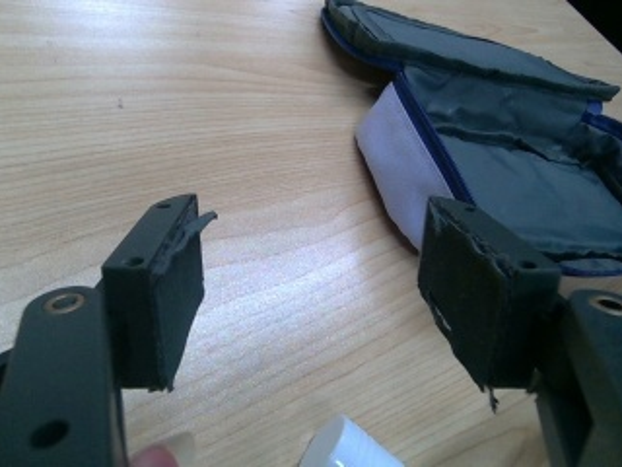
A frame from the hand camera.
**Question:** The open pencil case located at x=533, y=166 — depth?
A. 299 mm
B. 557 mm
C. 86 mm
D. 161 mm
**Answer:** A. 299 mm

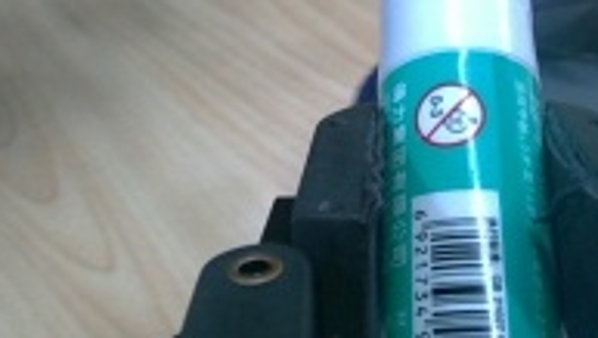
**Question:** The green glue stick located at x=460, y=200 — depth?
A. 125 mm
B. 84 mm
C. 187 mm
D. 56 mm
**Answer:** B. 84 mm

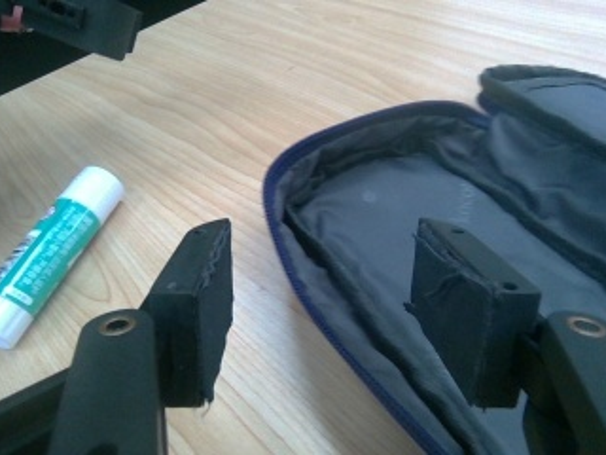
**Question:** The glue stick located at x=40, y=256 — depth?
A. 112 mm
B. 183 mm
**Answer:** B. 183 mm

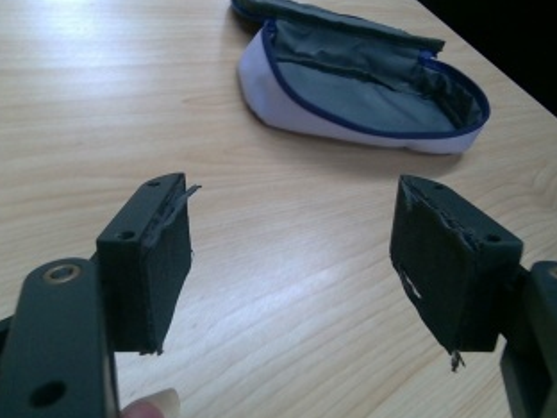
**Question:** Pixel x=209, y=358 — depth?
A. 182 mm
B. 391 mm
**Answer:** A. 182 mm

